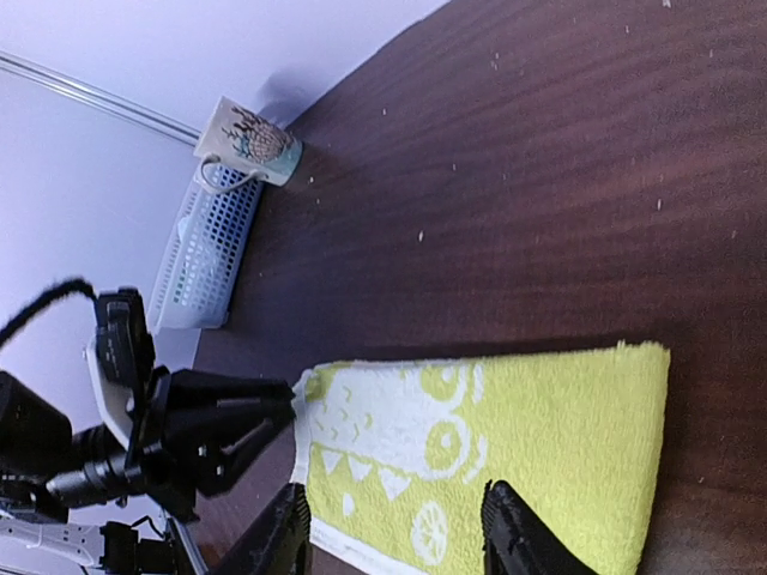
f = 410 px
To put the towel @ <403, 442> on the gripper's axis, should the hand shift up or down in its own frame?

Down

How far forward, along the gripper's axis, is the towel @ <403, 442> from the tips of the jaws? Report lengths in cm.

About 9.4 cm

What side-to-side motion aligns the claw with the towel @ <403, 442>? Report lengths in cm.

0.5 cm to the right

